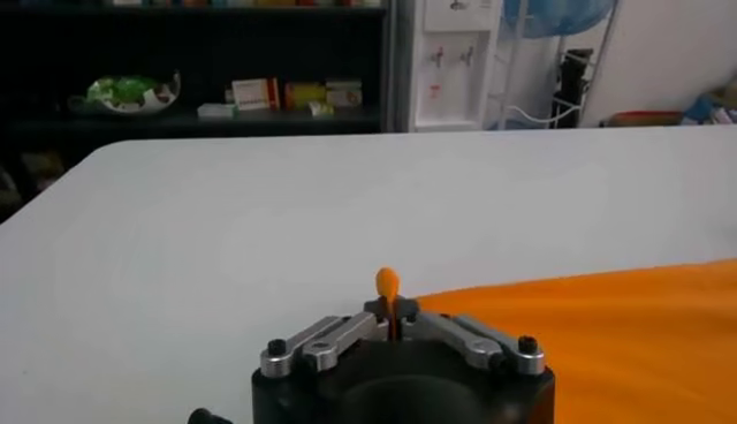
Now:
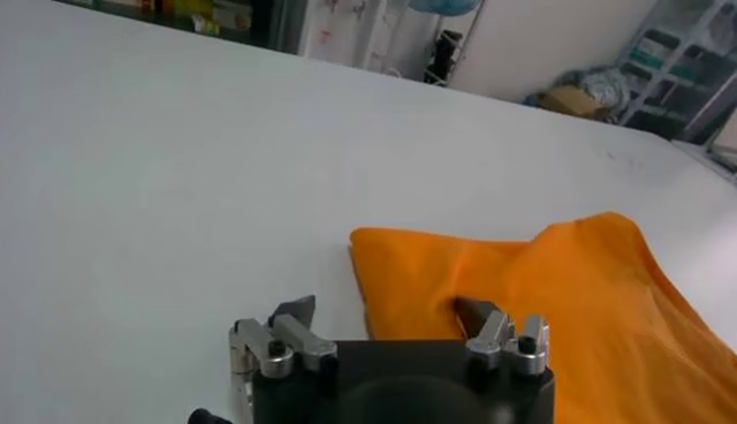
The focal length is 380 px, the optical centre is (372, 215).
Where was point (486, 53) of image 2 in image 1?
[626, 62]
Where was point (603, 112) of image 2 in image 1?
out of view
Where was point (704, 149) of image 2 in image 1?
out of view
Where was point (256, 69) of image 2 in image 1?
[351, 165]
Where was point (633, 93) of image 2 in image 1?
out of view
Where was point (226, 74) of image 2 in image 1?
[315, 180]
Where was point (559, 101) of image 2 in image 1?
out of view
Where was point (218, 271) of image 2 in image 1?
out of view
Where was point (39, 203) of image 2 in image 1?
out of view
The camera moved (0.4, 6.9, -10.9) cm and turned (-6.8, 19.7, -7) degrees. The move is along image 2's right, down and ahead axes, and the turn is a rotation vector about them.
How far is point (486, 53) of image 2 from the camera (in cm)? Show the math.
In image 1: (626, 62)
Lens distortion: small
Without the rotation = (626, 62) rotated by (6.8, -19.7, 7) degrees = (491, 57)
Disparity in x = 491 - 486 = 5 px, too small to triangulate
Depth by eye ≈ 210.8 cm
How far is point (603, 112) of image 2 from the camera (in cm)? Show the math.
In image 1: out of view, so can't triangulate
Depth by eye ≈ 232.0 cm
